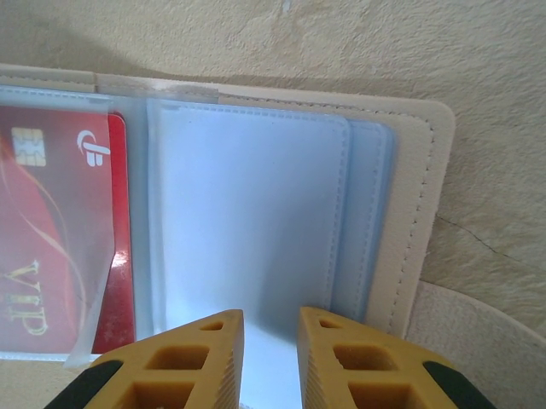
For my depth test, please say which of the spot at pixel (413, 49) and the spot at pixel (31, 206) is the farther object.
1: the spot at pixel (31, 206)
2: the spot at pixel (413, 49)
1
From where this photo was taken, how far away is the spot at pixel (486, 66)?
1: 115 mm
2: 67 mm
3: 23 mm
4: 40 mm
2
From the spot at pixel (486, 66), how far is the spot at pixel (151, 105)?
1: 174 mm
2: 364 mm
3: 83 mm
3
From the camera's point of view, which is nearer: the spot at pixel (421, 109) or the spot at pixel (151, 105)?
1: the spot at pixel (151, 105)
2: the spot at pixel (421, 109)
2
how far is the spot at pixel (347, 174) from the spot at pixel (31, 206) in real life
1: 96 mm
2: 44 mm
1
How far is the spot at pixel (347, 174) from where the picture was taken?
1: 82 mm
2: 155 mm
1
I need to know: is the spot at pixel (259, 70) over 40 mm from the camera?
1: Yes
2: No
1
